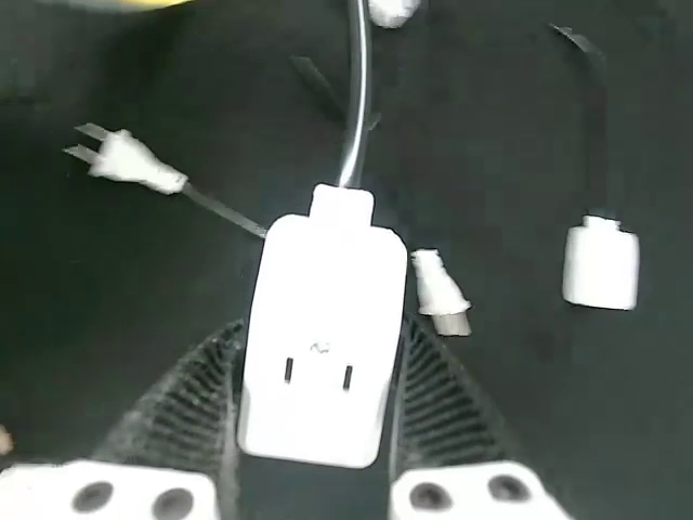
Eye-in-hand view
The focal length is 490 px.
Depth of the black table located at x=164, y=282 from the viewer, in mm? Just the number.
270
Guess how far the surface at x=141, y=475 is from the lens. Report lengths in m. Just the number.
0.075
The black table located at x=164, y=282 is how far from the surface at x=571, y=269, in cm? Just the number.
25.7
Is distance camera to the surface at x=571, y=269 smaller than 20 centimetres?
Nope.
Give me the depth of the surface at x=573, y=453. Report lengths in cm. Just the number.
34.7
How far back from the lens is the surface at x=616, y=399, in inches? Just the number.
13.8
